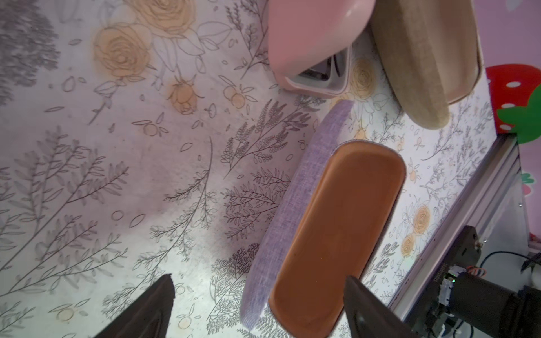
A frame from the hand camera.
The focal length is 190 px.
[request] Report the depth value at pixel x=328, y=75. In metres, please. Round it. Answer in JSON.
[reply] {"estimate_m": 0.16}
[request] Tell me the distance between the camera and pixel x=222, y=232. In metres, please. Round it. Answer in JSON.
[reply] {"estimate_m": 0.15}
[request] I wonder if pixel x=234, y=249 is further away from the camera than pixel x=40, y=114. Answer in JSON.
[reply] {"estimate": true}
